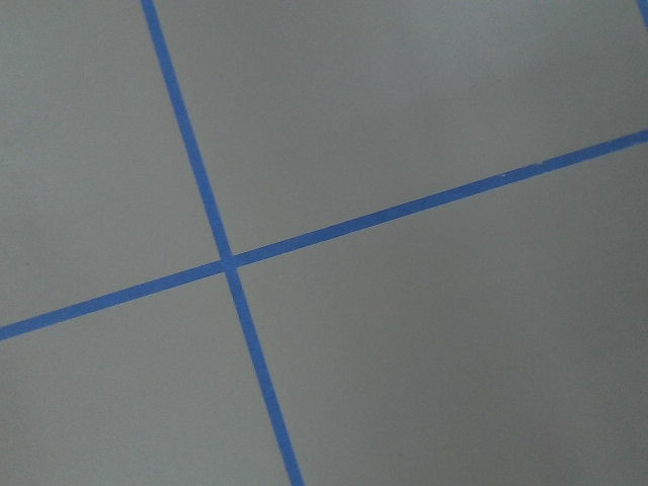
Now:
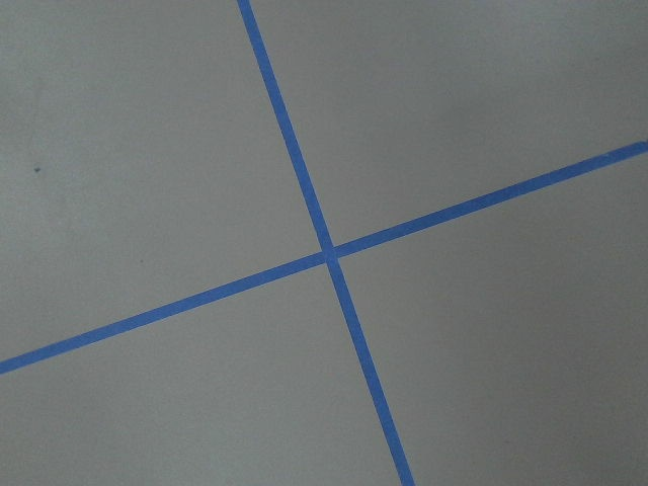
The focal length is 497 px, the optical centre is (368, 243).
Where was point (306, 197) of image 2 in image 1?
[205, 204]
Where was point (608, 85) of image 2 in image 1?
[507, 107]
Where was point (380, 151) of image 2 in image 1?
[283, 160]
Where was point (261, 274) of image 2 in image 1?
[155, 282]
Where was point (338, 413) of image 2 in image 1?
[231, 426]
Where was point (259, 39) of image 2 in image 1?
[162, 38]
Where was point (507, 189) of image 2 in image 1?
[408, 204]
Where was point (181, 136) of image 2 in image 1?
[73, 134]
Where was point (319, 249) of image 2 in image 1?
[218, 258]
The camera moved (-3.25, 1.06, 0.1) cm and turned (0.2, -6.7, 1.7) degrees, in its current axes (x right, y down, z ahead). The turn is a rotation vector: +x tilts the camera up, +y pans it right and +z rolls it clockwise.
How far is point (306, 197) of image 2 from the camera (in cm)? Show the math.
In image 1: (205, 204)
Lens distortion: small
With the camera's turn undone = (205, 204) rotated by (-0.2, 6.7, -1.7) degrees = (266, 211)
Shift in x = 266 - 306 = -40 px
Pixels from centre = 266 - 368 = -102 px
Depth = (focal length · move right - pixels from centre · move ahead) / shift = (497 · (-3.25) - (-102) · 0.1) / (-40) = (-1615.25 - (-10.2)) / (-40) = -1605.05 / (-40) = 40.1 cm
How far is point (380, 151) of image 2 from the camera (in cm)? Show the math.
In image 1: (283, 160)
Lens distortion: small
With the camera's turn undone = (283, 160) rotated by (-0.2, 6.7, -1.7) degrees = (340, 165)
Shift in x = 340 - 380 = -40 px
Pixels from centre = 340 - 368 = -28 px
Depth = (focal length · move right - pixels from centre · move ahead) / shift = (497 · (-3.25) - (-28) · 0.1) / (-40) = (-1615.25 - (-2.8)) / (-40) = -1612.45 / (-40) = 40.3 cm
